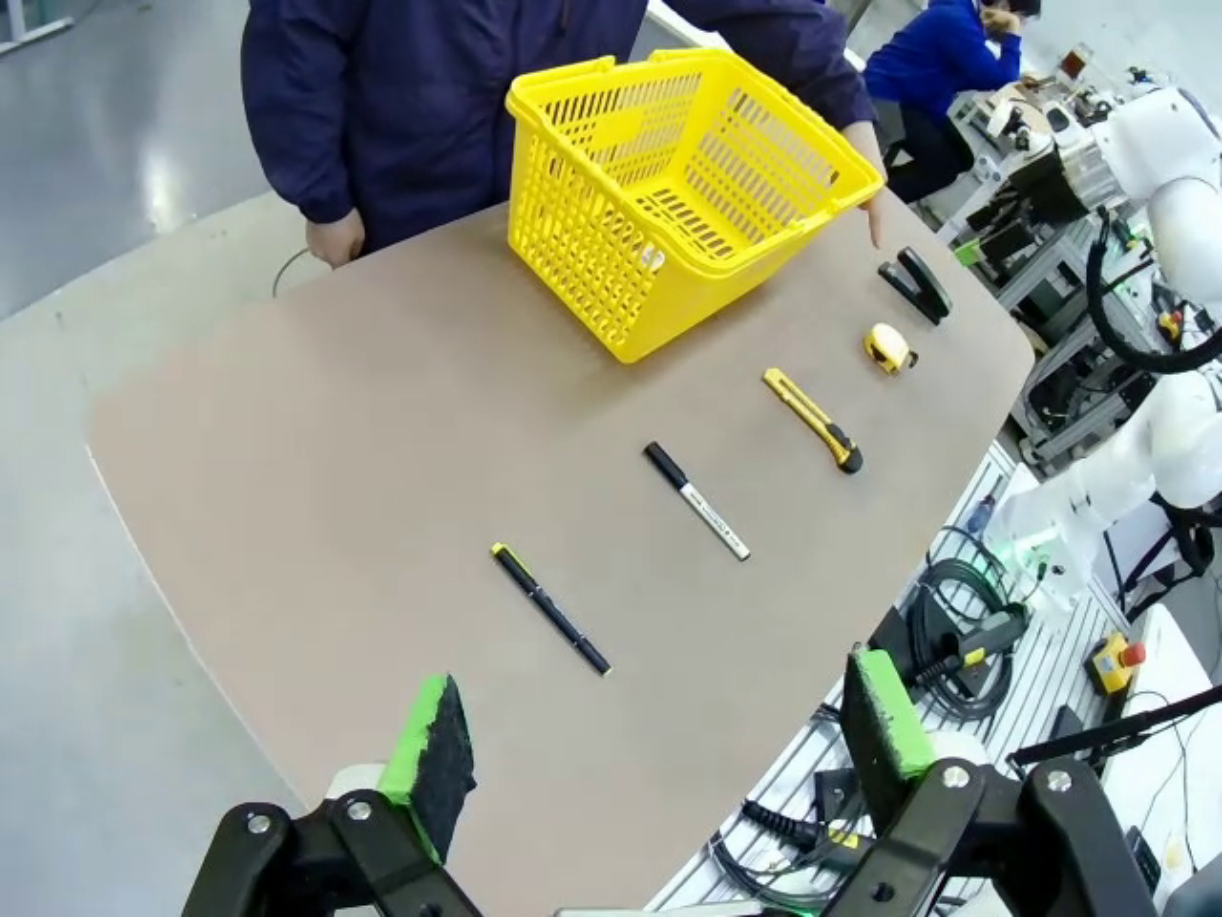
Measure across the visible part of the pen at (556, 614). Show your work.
Real span ≈ 13.3 cm
Opposite edges: (494, 544), (606, 672)
Span in pixels = √((606 - 494)² + (672 - 544)²) = 170 px
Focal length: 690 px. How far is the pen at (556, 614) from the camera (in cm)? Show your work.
Distance = focal length × real span / span in pixels = 690 × 13.3 / 170 = 54.0 cm
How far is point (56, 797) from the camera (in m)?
0.91
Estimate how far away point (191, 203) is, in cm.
164.6
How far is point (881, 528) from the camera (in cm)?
69.8
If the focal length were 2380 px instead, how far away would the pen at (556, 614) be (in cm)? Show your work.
Distance = focal length × real span / span in pixels = 2380 × 13.3 / 170 = 186.2 cm
